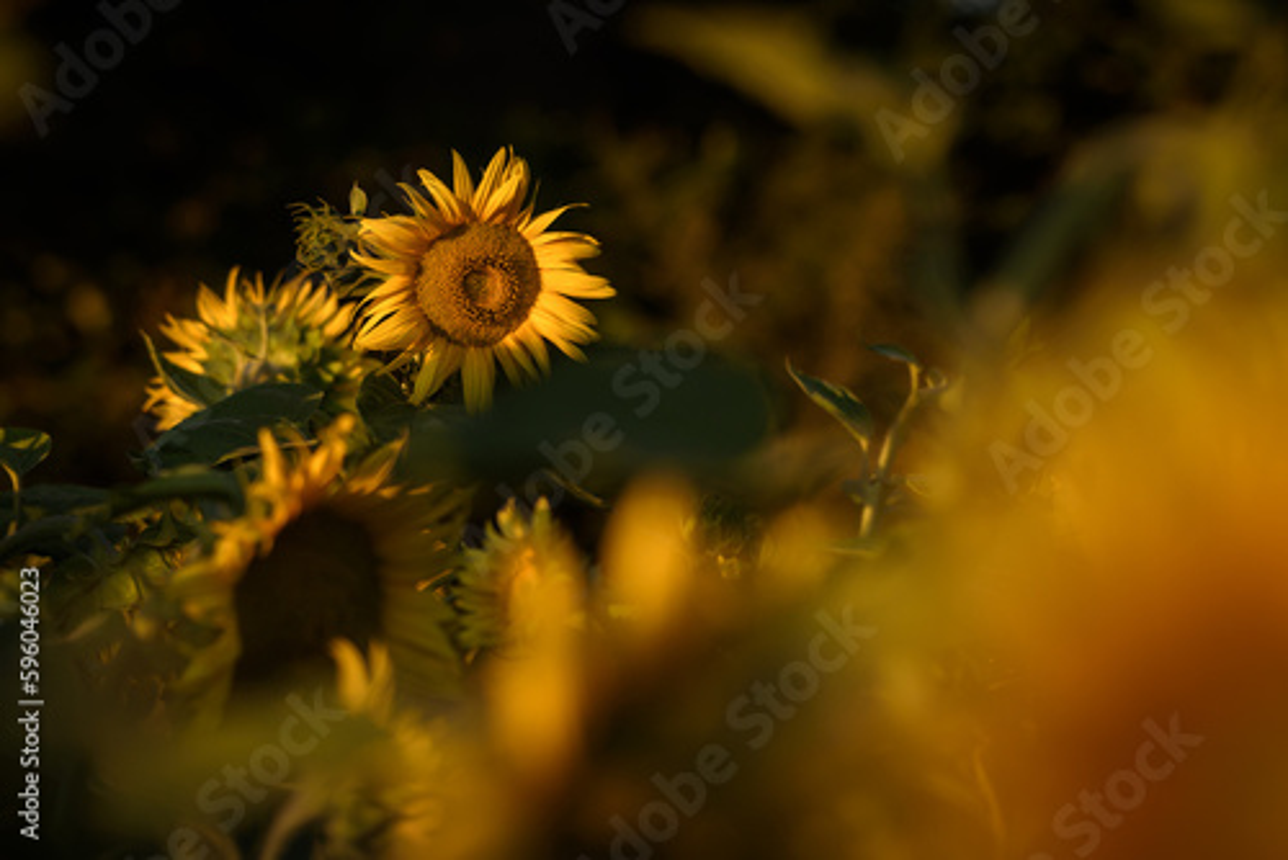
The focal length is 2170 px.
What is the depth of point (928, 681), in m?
0.999
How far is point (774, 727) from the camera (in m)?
1.016
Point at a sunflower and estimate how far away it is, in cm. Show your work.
Position in the image: (325, 575)
Endpoints: (194, 616), (459, 531)
Apparent size = sqrt((459 - 194)**2 + (616 - 531)**2) = 278 px
Real size ~ 16.1 cm
Distance = focal length * real size / apparent size = 2170 * 16.1 / 278 = 125.7 cm
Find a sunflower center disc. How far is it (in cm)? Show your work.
Position in the image: (477, 284)
Endpoints: (434, 328), (526, 240)
Apparent size = sqrt((526 - 434)**2 + (328 - 240)**2) = 127 px
Real size ~ 9.3 cm
Distance = focal length * real size / apparent size = 2170 * 9.3 / 127 = 158.9 cm
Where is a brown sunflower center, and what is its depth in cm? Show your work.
Position in the image: (307, 596)
Endpoints: (246, 681), (359, 523)
Apparent size = sqrt((359 - 246)**2 + (681 - 523)**2) = 194 px
Real size ~ 11.0 cm
Distance = focal length * real size / apparent size = 2170 * 11.0 / 194 = 123.0 cm
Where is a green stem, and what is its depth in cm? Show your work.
Position in the image: (890, 457)
Endpoints: (861, 539), (918, 369)
Apparent size = sqrt((918 - 861)**2 + (539 - 369)**2) = 179 px
Real size ~ 11.8 cm
Distance = focal length * real size / apparent size = 2170 * 11.8 / 179 = 143.1 cm
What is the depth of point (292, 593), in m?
1.225
